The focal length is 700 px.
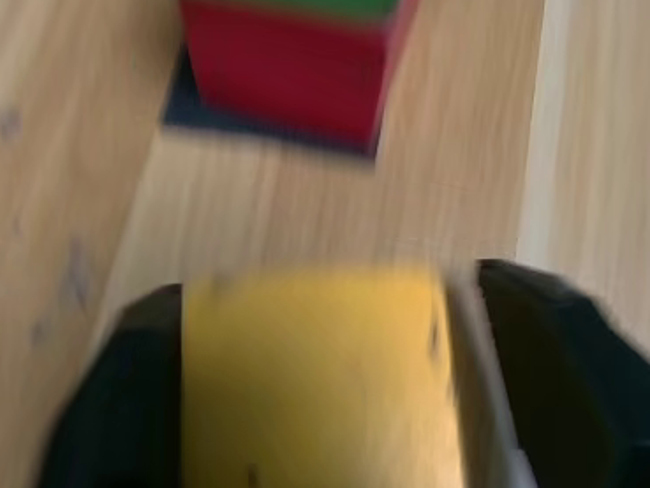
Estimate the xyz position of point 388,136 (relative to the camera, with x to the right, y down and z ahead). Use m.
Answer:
(0.014, -0.024, 0.159)

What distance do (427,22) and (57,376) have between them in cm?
11.6

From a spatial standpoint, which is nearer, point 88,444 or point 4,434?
point 88,444

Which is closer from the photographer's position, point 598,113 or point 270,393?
point 270,393

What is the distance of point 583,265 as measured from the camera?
0.148 metres

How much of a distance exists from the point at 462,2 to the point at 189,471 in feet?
0.420

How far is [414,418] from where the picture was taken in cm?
10.0

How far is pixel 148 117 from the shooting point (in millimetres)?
157

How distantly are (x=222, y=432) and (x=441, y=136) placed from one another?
3.50 inches

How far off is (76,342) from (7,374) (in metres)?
0.015

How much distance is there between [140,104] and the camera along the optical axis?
158 millimetres

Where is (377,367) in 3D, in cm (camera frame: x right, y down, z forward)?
(0.8, 1.8, 10.2)

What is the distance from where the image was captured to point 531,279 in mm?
114

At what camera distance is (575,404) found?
0.306 feet

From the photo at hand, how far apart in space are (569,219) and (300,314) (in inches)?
2.89

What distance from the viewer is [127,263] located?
14.5 centimetres

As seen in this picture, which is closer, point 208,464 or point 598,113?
point 208,464

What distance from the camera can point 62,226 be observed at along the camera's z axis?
147 mm

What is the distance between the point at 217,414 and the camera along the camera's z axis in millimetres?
99

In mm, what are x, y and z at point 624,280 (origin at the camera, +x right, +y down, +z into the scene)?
(60, 8, 147)
